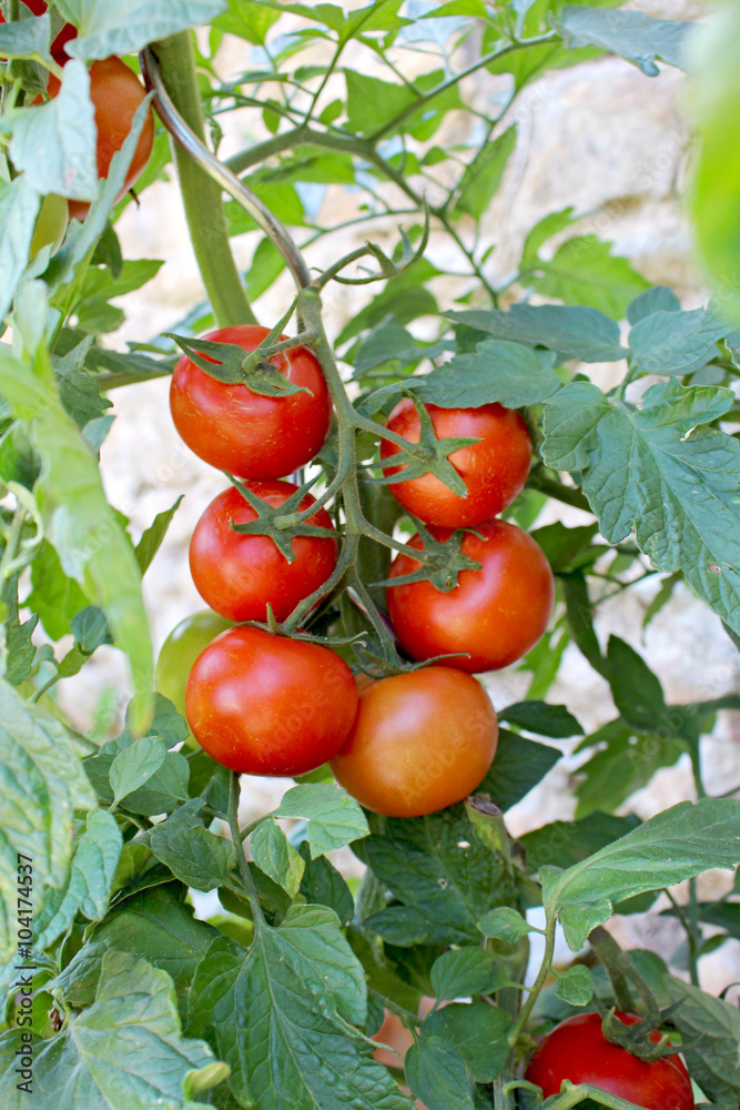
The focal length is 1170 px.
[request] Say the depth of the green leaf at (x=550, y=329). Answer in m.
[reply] Somewhere near 0.477 m.
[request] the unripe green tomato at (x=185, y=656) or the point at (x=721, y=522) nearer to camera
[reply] Going with the point at (x=721, y=522).
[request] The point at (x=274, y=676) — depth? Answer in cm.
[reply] Depth: 40.4 cm.
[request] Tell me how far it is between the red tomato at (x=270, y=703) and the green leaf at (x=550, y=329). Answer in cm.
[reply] ~19.5 cm
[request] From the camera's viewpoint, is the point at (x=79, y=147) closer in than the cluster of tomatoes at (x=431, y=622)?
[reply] Yes
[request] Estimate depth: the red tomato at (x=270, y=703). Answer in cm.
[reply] It's about 40.2 cm away.
